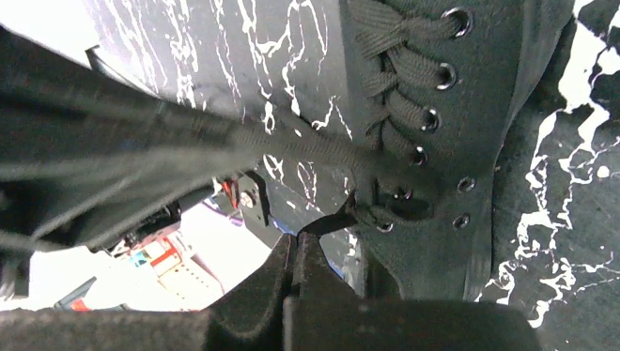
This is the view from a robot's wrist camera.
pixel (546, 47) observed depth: 13.4 cm
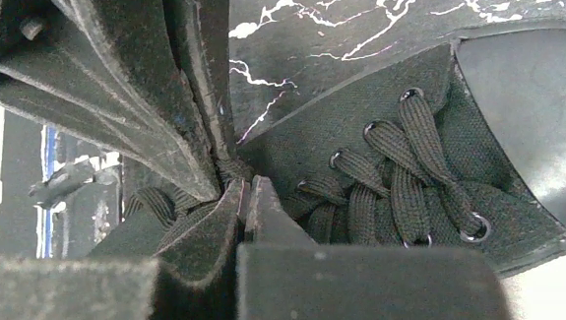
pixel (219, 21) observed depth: 10.9 cm
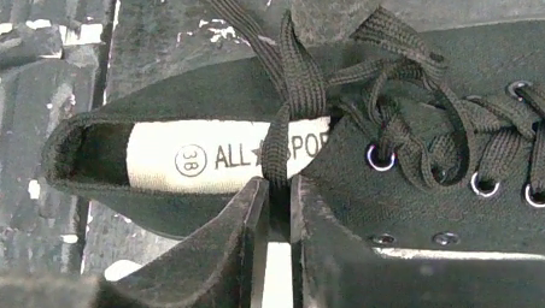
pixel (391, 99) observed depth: 14.9 cm
